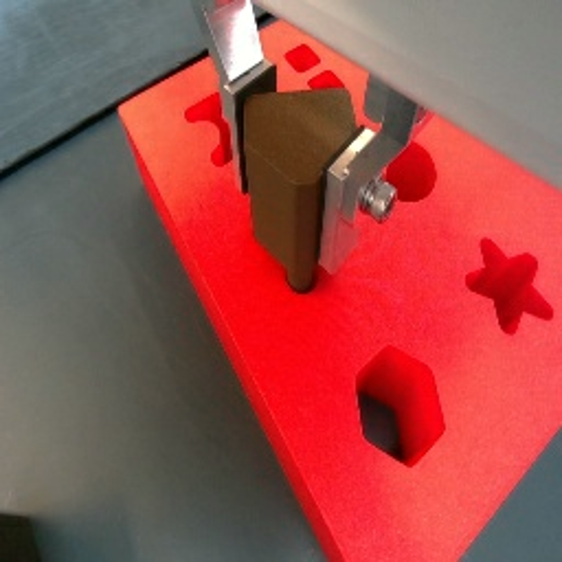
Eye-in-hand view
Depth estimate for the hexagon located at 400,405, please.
I'd say 16.7cm.

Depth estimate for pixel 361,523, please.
I'd say 11.7cm.

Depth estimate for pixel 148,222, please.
I'd say 22.6cm.

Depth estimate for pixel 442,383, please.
I'd say 13.7cm.

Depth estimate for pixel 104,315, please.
I'd say 20.0cm.

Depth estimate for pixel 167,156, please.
I'd say 18.2cm.

